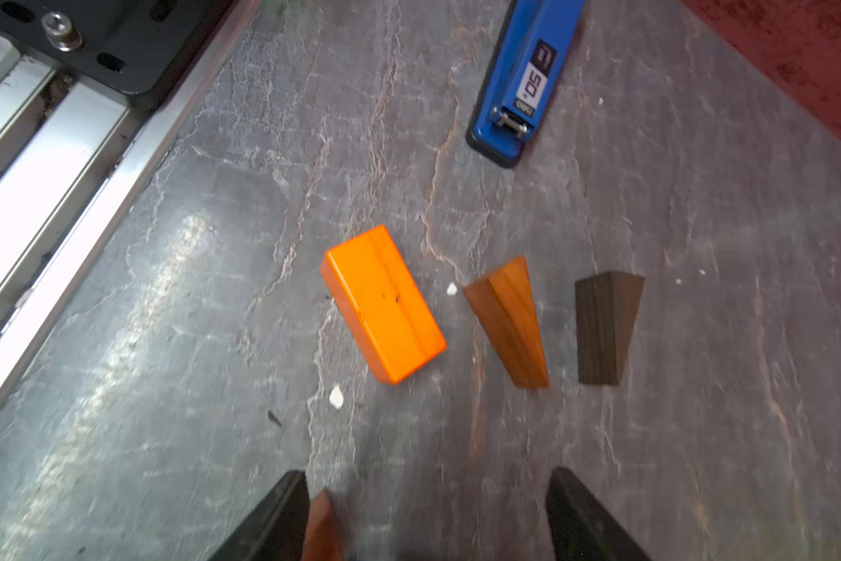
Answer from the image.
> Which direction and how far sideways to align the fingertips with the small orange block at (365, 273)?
Left by 2.6 centimeters.
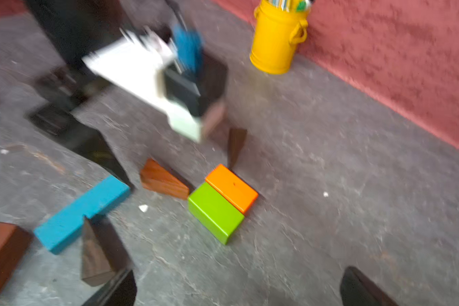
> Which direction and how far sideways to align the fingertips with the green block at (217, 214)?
Left by 2.1 centimeters.
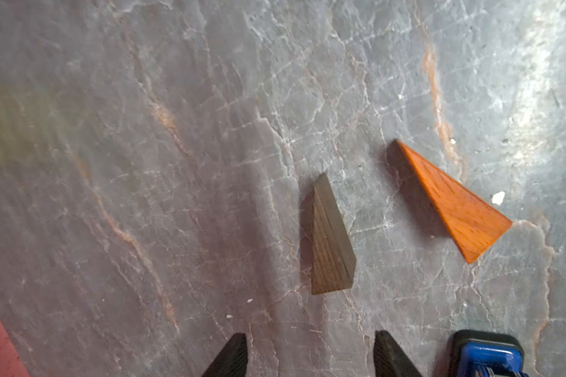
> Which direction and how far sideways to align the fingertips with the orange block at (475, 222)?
Right by 7.4 centimeters.
